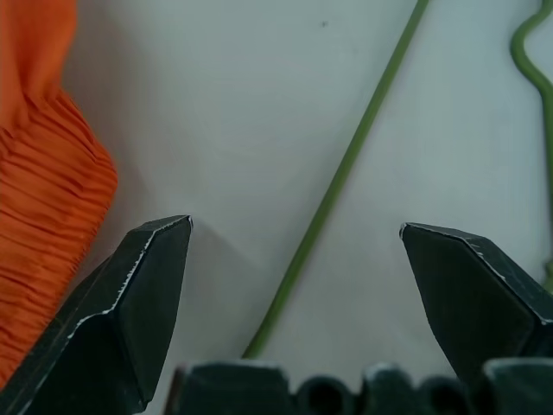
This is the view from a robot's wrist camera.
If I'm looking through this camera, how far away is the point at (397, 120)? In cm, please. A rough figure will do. Approximately 13 cm.
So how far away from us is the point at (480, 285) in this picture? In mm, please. Approximately 68 mm.
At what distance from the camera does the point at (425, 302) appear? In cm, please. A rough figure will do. Approximately 9 cm.
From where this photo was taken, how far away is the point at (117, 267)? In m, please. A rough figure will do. Approximately 0.07 m.
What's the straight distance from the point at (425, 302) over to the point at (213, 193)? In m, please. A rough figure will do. Approximately 0.07 m.
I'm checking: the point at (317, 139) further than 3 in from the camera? Yes.
